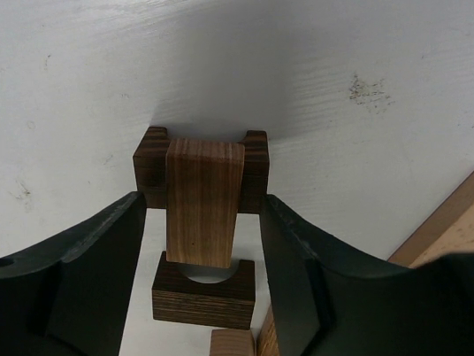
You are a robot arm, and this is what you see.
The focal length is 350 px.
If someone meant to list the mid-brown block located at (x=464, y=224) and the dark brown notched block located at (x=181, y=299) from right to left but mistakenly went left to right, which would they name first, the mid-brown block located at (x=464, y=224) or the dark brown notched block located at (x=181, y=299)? The dark brown notched block
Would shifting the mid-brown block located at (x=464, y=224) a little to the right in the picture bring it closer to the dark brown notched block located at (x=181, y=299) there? No
